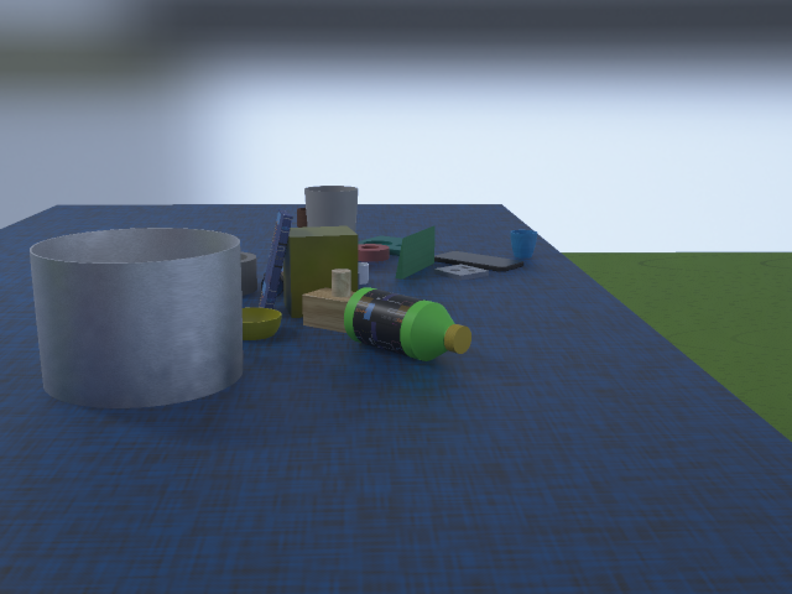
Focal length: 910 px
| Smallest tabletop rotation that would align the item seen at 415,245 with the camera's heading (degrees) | 23 degrees |
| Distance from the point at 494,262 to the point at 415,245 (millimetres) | 143 mm |
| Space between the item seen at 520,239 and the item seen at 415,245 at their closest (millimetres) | 147 mm |
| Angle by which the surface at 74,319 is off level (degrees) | 89 degrees |
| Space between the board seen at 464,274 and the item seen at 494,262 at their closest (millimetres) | 23 mm |
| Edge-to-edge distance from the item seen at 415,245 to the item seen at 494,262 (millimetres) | 11 mm |
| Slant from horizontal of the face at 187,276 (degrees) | 90 degrees |
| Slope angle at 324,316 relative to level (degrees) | 90 degrees |
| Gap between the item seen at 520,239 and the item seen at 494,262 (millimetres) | 50 mm |
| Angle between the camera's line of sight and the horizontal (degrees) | 13 degrees |
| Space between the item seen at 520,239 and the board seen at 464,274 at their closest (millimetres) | 143 mm |
